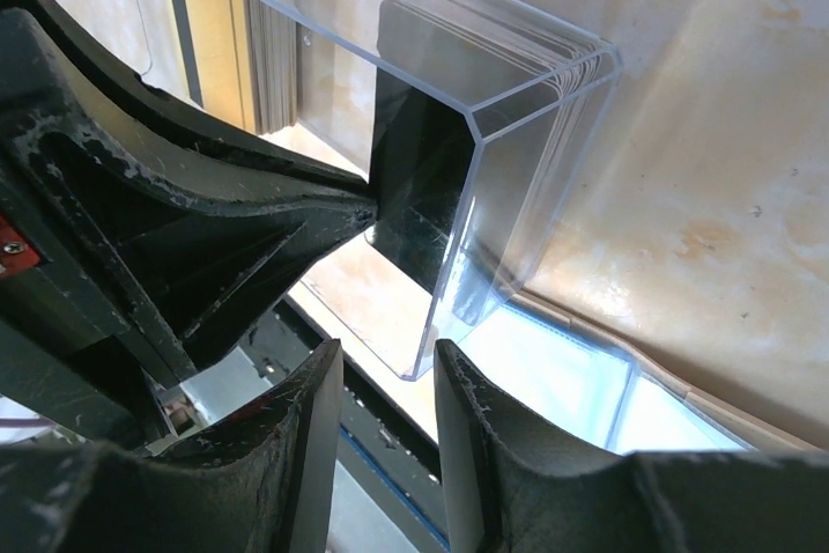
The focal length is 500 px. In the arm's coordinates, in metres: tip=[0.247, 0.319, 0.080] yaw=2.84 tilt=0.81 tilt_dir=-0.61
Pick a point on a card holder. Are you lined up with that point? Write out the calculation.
Card holder: pixel (420, 183)
Going straight down, the gripper lands at: (515, 259)
Gap right in the picture ≈ -0.015 m
Gap up in the picture ≈ 0.038 m
Picture right, in the arm's axes = (cos(yaw), sin(yaw)) = (cos(2.84), sin(2.84)) = (-0.955, 0.297)
Picture up, in the arm's axes = (-sin(yaw), cos(yaw)) = (-0.297, -0.955)
Move = gap right × picture right + gap up × picture up = -0.015 × (-0.955, 0.297) + 0.038 × (-0.297, -0.955) = (0.003, -0.041) m
Goal = tip + move = (0.247, 0.319) + (0.003, -0.041) = (0.250, 0.278) m
Length of the move = √(0.003² + (-0.041)²) = 0.041 m
Lined up (within 0.02 m)? 0.041 ≥ 0.02, so no
